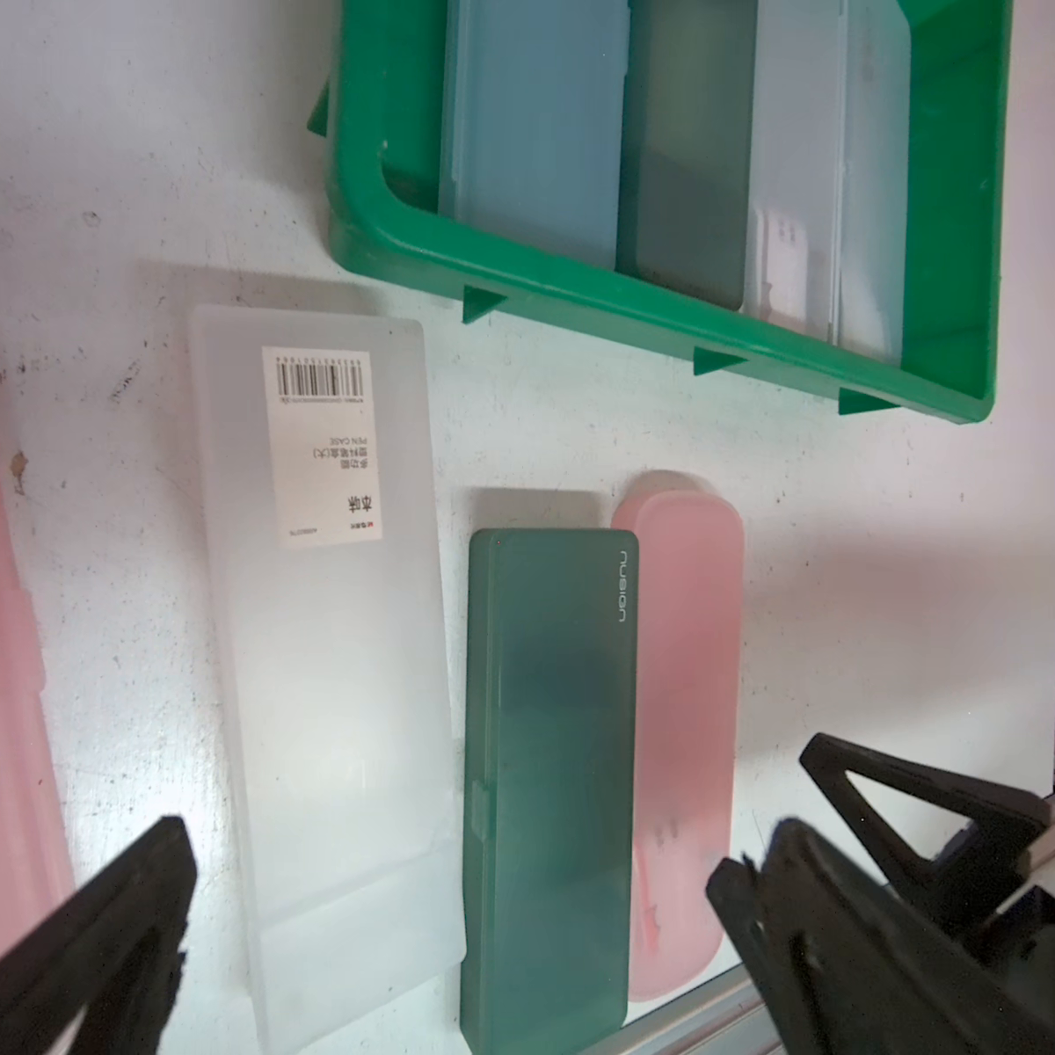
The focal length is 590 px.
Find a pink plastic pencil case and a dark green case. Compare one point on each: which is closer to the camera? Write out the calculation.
Pink plastic pencil case: pixel (686, 525), depth ≈ 26.9 cm
Dark green case: pixel (551, 606), depth ≈ 22.5 cm
Compare the depths: 22.5 < 26.9
Closer to the camera: dark green case
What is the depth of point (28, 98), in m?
0.160
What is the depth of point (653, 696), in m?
0.265
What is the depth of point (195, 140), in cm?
18.0
